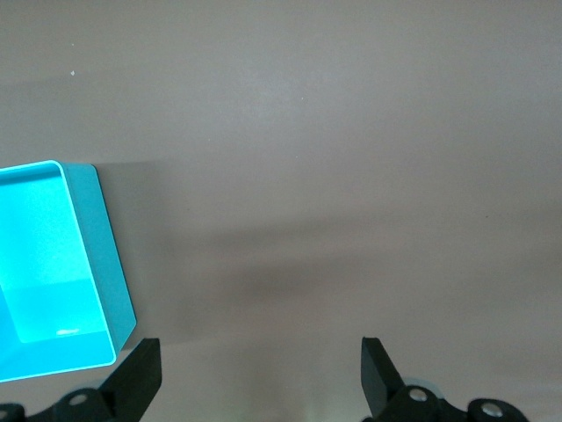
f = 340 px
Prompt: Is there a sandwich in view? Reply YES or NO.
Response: NO

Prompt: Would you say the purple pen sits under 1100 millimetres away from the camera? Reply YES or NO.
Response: Not in the image

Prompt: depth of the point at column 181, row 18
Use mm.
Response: 519

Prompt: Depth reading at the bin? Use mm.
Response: 555

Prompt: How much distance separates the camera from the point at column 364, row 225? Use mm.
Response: 587

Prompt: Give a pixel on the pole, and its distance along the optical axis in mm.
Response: No pole visible

